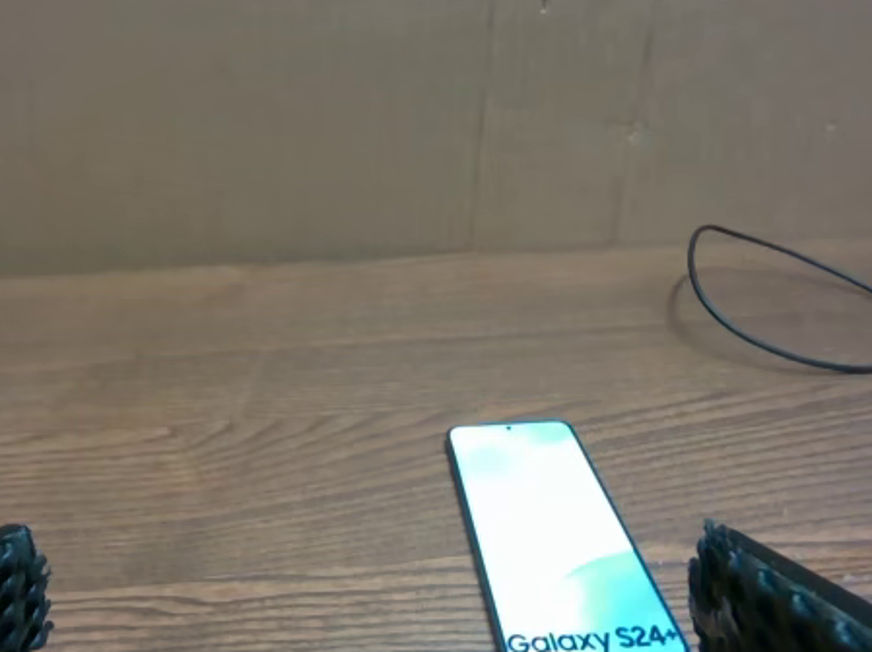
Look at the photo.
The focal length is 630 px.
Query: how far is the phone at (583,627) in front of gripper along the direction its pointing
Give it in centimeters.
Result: 11.2
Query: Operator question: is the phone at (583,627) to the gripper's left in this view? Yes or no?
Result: No.
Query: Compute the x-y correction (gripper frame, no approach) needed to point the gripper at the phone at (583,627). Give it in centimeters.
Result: 9.6 to the right, then 15.1 down
